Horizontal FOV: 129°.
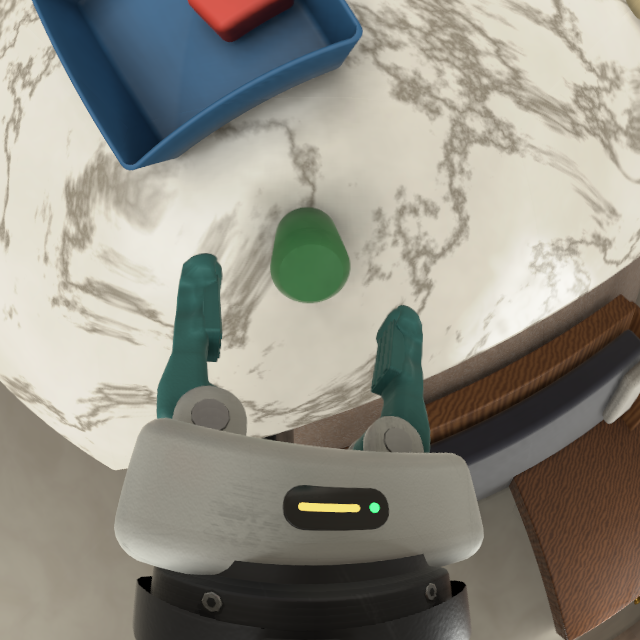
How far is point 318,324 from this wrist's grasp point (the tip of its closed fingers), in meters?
0.122

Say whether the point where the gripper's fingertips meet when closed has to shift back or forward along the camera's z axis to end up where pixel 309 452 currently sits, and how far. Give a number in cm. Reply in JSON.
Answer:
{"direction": "back", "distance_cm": 7.5}

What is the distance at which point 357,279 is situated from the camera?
0.725ft

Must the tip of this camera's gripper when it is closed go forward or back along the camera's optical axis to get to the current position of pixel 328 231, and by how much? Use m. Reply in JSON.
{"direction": "forward", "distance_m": 0.025}

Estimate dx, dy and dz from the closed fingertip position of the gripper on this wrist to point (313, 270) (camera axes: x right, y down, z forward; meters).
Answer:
(0.003, -0.017, 0.025)

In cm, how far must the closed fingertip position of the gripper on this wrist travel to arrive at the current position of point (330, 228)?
5.6

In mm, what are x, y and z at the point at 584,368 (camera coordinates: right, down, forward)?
(1575, 289, 1156)

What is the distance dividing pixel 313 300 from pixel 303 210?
64 mm

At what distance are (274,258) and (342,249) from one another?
0.118ft

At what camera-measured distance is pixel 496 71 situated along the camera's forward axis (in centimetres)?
12.1

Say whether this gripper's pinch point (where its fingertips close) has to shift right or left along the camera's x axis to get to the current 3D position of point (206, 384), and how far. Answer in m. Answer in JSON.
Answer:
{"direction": "left", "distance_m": 0.024}

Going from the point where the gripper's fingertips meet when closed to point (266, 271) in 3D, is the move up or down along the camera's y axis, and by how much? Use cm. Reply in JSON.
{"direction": "up", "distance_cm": 2.7}

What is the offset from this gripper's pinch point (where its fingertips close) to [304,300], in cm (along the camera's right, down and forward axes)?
(-0.2, -0.2, 3.5)

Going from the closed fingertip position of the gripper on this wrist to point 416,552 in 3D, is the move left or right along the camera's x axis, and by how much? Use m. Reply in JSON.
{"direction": "right", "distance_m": 0.023}

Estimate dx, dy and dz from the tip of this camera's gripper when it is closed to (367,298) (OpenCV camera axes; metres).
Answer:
(0.045, -0.009, 0.110)

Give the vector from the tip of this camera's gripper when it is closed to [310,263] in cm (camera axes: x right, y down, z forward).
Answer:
(0.1, -2.0, 2.2)

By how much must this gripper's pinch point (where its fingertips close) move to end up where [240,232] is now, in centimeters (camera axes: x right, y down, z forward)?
(-5.0, -5.3, 6.7)

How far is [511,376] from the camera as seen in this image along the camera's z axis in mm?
1359

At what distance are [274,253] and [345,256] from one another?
1.48 inches

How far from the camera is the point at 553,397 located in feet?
3.868
